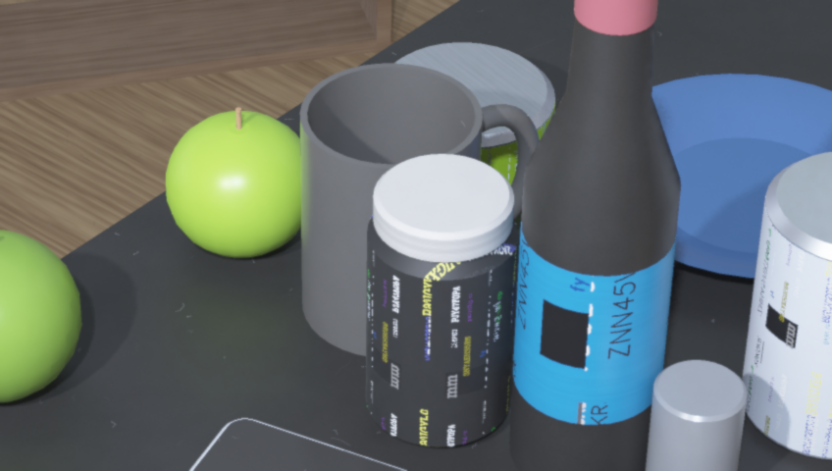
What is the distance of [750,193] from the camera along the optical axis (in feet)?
3.947

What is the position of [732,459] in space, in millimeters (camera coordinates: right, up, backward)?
(125, -89, -1023)

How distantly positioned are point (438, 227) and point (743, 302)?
0.203 meters

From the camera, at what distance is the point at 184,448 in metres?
1.064

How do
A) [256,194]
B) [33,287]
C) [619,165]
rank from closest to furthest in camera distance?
[619,165]
[33,287]
[256,194]

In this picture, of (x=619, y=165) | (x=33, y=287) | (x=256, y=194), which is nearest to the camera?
(x=619, y=165)

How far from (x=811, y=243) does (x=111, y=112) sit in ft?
6.250

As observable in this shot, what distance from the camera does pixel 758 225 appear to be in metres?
1.184

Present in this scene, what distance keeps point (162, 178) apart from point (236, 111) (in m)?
1.626

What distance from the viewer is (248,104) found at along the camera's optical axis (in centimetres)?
285.6

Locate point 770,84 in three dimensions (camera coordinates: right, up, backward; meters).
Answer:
(0.172, 0.073, -1.253)

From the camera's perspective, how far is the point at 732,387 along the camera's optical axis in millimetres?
1017

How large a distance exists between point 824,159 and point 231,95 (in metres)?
1.866

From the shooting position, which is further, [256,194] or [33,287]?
[256,194]

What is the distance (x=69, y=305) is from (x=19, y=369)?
3.4cm

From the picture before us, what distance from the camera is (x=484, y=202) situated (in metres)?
1.012

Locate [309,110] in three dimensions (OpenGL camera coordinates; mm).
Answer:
(-45, 53, -1087)

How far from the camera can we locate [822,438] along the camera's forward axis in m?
1.054

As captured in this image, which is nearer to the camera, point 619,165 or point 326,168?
point 619,165

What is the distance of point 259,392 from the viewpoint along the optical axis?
1093 millimetres

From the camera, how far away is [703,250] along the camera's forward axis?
3.797ft

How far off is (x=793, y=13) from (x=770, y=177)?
0.151m
